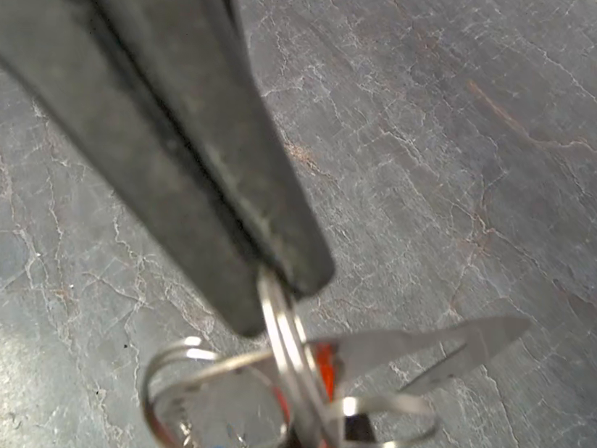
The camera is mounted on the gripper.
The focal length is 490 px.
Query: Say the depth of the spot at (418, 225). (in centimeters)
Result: Around 35.9 centimeters.
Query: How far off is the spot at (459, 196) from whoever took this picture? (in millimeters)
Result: Around 369 millimeters.
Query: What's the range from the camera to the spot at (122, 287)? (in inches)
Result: Around 13.4 inches.
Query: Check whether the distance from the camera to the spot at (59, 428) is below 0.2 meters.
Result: Nope.
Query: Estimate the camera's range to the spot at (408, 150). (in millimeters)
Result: Around 385 millimeters.
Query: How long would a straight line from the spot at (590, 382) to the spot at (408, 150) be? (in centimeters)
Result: Around 19.2 centimeters.
